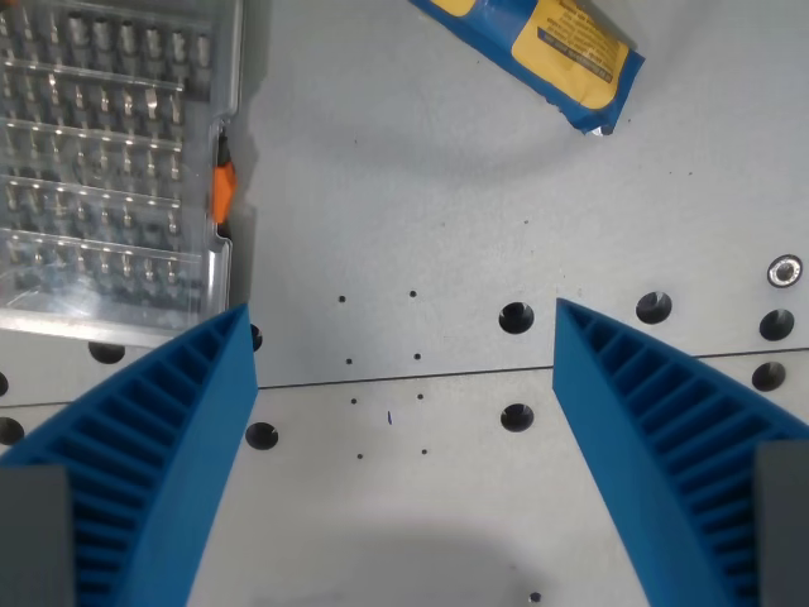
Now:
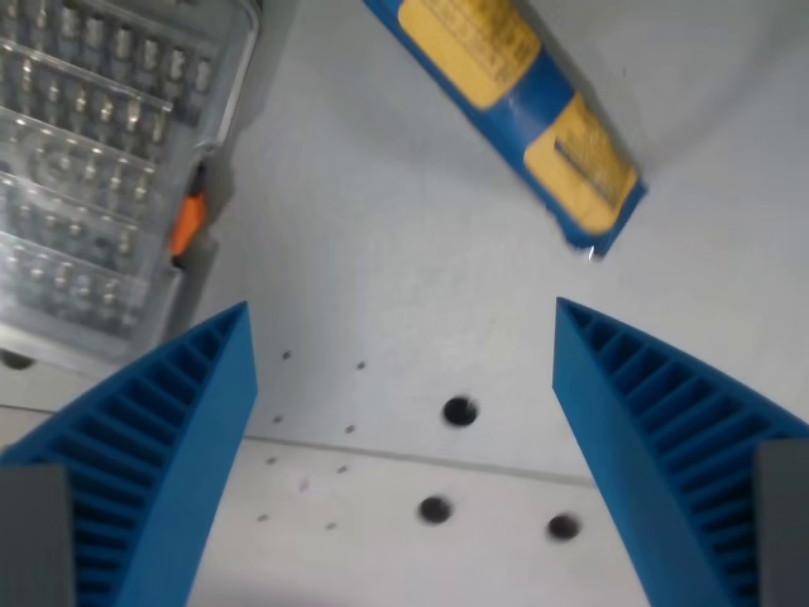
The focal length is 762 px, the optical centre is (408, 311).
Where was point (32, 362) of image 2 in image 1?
[122, 353]
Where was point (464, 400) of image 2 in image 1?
[518, 304]
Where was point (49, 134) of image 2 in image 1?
[85, 137]
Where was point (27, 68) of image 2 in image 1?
[52, 82]
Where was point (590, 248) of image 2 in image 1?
[598, 129]
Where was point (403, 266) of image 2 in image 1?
[428, 189]
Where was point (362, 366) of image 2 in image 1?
[413, 294]
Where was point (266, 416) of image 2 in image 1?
[338, 360]
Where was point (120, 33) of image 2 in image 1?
[123, 30]
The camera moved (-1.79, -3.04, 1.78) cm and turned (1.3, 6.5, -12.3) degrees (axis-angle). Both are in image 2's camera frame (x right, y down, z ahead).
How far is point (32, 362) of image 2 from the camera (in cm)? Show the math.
Match in image 1: (122, 353)
Lens distortion: small
Without the rotation = (122, 353) rotated by (-1.3, -6.5, 12.3) degrees = (14, 298)
Shift in y = 298 - 362 = -64 px
Pixels from centre = 298 - 311 = -13 px
Depth = (focal length · move down - pixels from centre · move ahead) / shift = (762 · (-3.04) - (-13) · 1.78) / (-64) = (-2316.48 - (-23.14)) / (-64) = -2293.34 / (-64) = 35.8 cm
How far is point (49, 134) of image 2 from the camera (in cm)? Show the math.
Match in image 1: (85, 137)
Lens distortion: small
Without the rotation = (85, 137) rotated by (-1.3, -6.5, 12.3) degrees = (26, 69)
Shift in y = 69 - 134 = -65 px
Pixels from centre = 69 - 311 = -242 px
Depth = (focal length · move down - pixels from centre · move ahead) / shift = (762 · (-3.04) - (-242) · 1.78) / (-65) = (-2316.48 - (-430.76)) / (-65) = -1885.72 / (-65) = 29.0 cm
